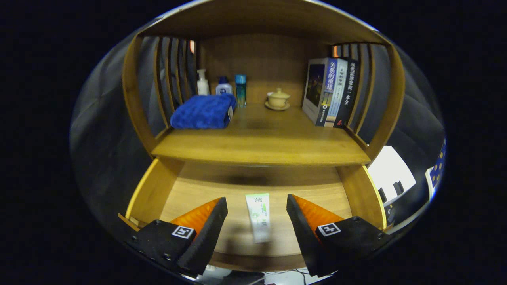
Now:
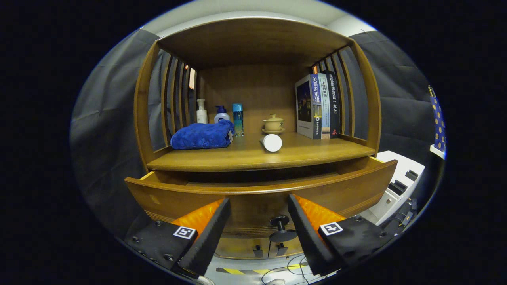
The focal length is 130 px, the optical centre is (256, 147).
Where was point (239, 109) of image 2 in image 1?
[242, 81]
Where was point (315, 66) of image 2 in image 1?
[336, 47]
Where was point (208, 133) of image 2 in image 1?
[206, 114]
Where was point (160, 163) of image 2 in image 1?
[162, 151]
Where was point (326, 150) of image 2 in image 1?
[321, 149]
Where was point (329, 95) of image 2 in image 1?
[344, 85]
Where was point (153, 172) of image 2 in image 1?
[157, 161]
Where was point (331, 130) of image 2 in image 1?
[337, 119]
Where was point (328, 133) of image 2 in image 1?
[332, 122]
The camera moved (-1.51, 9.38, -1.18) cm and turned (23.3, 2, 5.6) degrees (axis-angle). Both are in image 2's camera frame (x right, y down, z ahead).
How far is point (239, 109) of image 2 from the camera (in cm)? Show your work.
Match in image 1: (242, 81)
Lens distortion: too large to triangulate
Estimated depth: about 50.9 cm
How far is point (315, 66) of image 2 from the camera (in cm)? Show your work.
Match in image 1: (336, 47)
Lens distortion: too large to triangulate
Estimated depth: about 45.6 cm
